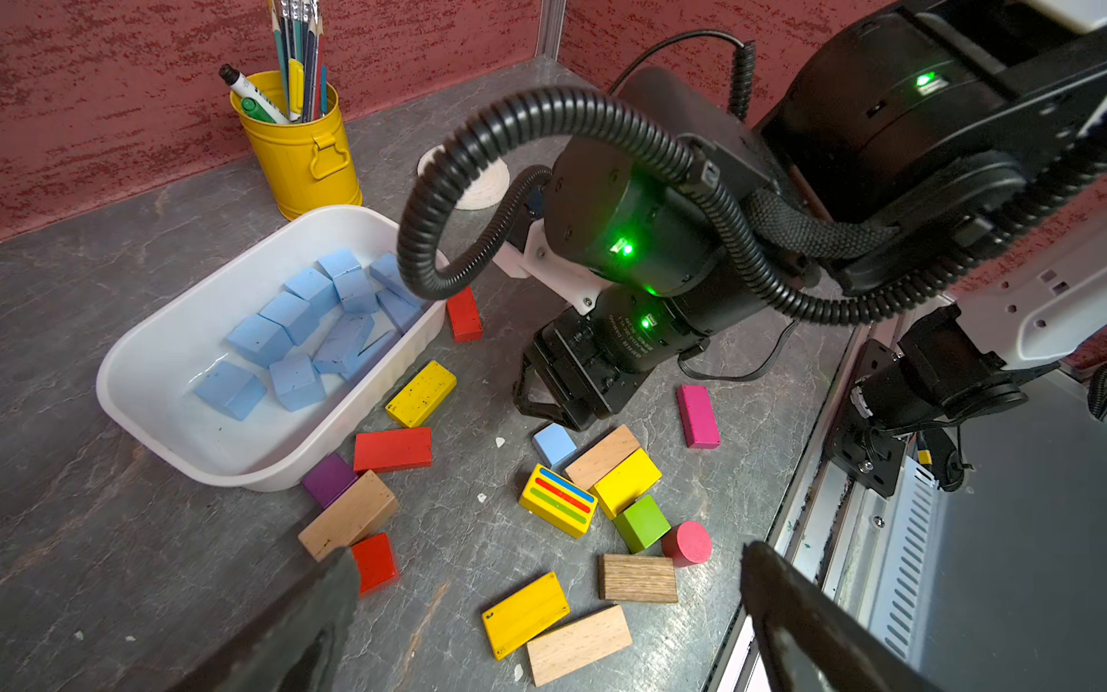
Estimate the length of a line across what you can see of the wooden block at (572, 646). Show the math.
Physical size ≈ 7.4 cm
Edges: (531, 665), (626, 623)
Size in the image = √((626 − 531)² + (665 − 623)²) = 104 px
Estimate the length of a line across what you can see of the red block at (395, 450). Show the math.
Physical size ≈ 6.1 cm
Edges: (354, 455), (431, 446)
Size in the image = √((431 − 354)² + (455 − 446)²) = 78 px
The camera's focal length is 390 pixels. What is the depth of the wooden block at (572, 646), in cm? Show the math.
Distance from the camera = focal length × physical size / size in the image = 390 × 7.4 / 104 = 27.8 cm
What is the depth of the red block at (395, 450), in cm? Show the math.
Distance from the camera = focal length × physical size / size in the image = 390 × 6.1 / 78 = 30.5 cm
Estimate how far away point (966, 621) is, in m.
0.348
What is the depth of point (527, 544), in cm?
31.8
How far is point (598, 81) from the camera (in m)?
0.788
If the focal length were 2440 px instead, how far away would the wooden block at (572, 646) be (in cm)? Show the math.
Distance from the camera = focal length × physical size / size in the image = 2440 × 7.4 / 104 = 173.6 cm
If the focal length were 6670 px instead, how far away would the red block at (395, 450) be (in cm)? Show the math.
Distance from the camera = focal length × physical size / size in the image = 6670 × 6.1 / 78 = 521.6 cm
